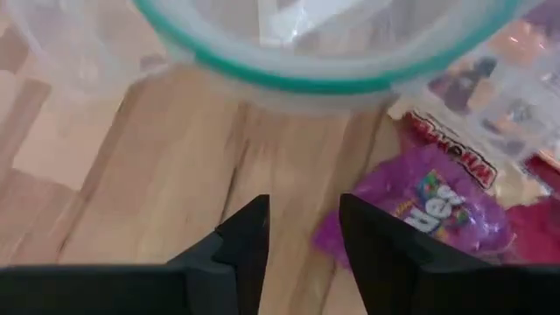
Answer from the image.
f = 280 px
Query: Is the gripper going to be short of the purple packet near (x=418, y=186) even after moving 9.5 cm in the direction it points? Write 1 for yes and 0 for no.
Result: 0
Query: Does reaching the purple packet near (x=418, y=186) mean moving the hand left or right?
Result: From the hand's current position, the purple packet near (x=418, y=186) is to the right.
